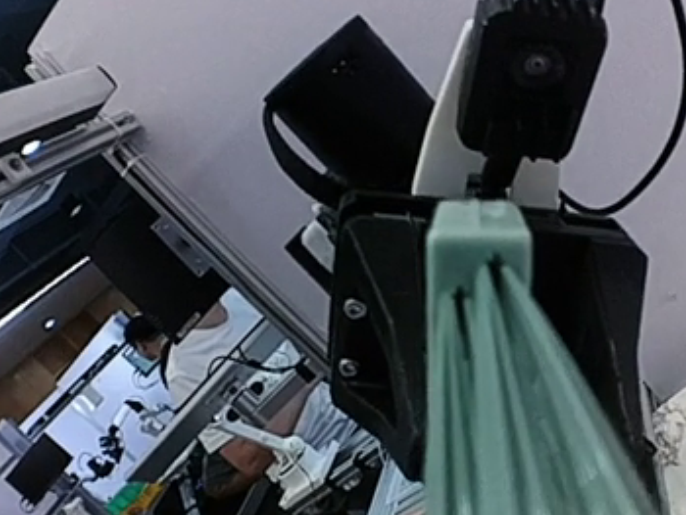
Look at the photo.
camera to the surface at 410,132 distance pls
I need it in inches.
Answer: Approximately 10.9 in
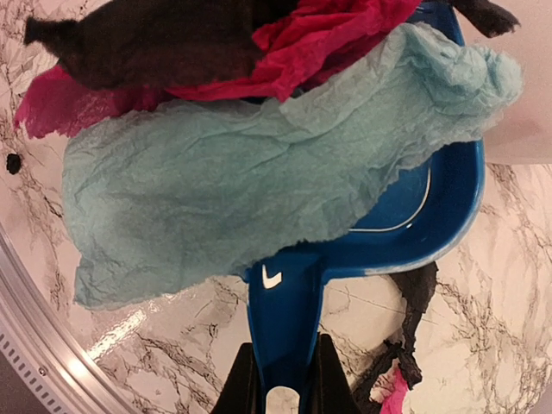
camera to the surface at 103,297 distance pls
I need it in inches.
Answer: Approximately 2.8 in
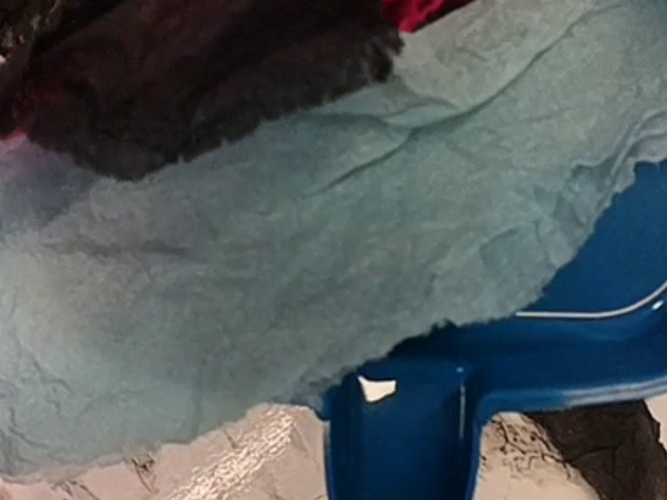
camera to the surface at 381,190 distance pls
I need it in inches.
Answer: Approximately 2.8 in
